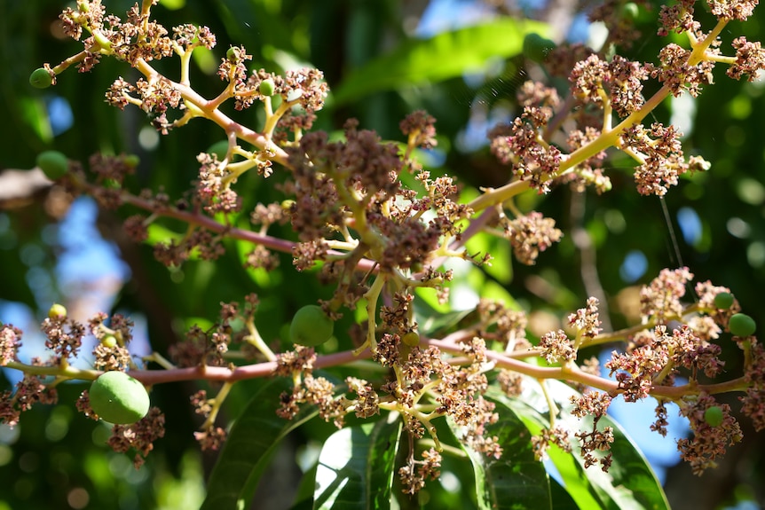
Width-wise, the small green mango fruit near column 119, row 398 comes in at 1.1cm.
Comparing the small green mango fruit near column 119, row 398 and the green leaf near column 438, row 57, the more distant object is the green leaf.
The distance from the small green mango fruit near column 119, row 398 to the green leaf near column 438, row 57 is 27.2cm.
